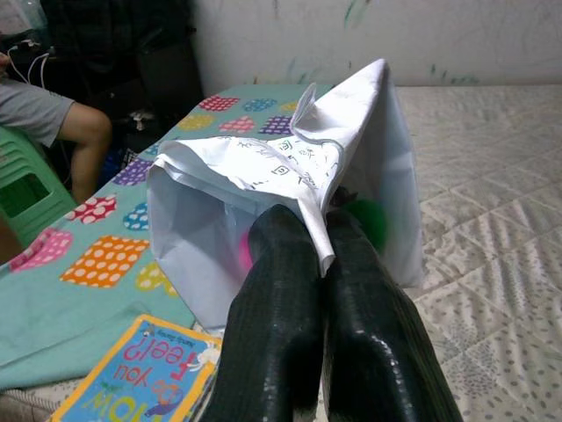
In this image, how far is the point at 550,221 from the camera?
64.6 centimetres

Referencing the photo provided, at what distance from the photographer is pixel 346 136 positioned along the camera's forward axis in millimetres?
109

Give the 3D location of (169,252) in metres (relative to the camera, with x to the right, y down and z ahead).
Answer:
(-0.036, 0.014, 0.119)

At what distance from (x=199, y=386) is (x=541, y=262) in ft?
1.816

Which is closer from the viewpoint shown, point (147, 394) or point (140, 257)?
point (147, 394)

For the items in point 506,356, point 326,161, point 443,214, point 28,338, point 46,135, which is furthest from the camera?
point 46,135

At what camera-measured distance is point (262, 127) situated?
115.0cm

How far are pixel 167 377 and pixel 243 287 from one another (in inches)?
19.09

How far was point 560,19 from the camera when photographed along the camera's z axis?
110.4 cm

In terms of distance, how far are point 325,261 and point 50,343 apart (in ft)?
2.075

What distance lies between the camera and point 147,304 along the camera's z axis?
604mm

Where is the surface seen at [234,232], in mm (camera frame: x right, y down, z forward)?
(-15, 7, 122)

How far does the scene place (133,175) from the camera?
3.268ft

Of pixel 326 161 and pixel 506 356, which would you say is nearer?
pixel 326 161

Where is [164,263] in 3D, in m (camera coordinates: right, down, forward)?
(-0.037, 0.017, 0.119)

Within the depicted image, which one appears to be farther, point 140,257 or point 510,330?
point 140,257

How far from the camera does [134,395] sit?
1.531 feet

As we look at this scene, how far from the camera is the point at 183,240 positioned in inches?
4.76

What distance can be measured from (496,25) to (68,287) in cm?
142.2

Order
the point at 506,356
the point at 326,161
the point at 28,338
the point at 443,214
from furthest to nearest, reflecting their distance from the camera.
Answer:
the point at 443,214 → the point at 28,338 → the point at 506,356 → the point at 326,161

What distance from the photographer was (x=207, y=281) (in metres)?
0.120

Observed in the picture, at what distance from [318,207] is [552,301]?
584 millimetres

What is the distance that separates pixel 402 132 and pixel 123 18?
51.82 inches
